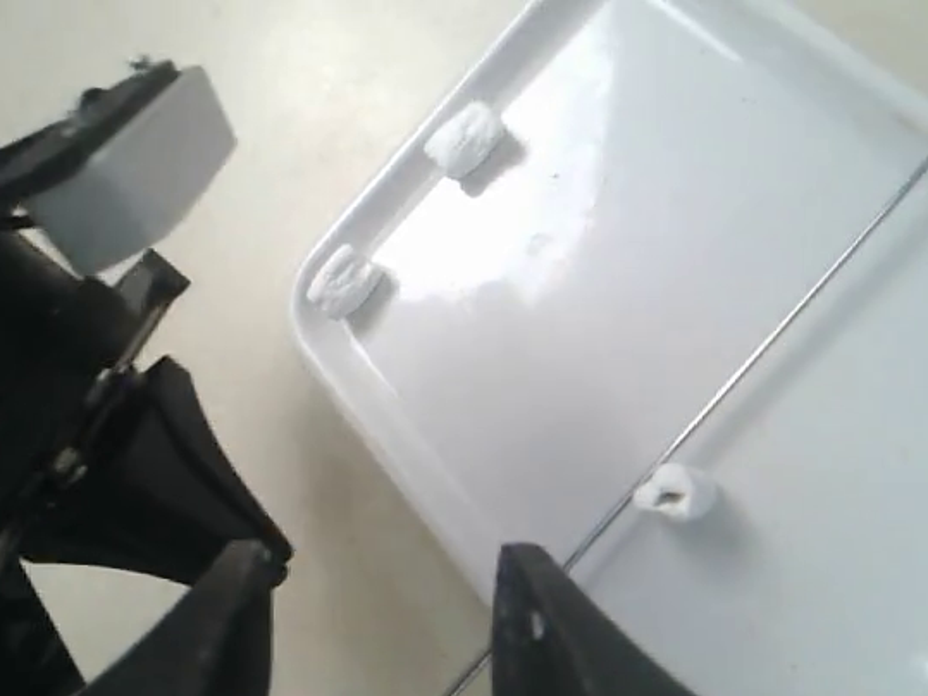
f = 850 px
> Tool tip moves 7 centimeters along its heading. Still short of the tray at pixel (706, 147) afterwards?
Yes.
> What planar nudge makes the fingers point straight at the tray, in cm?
10.5 centimeters to the right, 4.5 centimeters up.
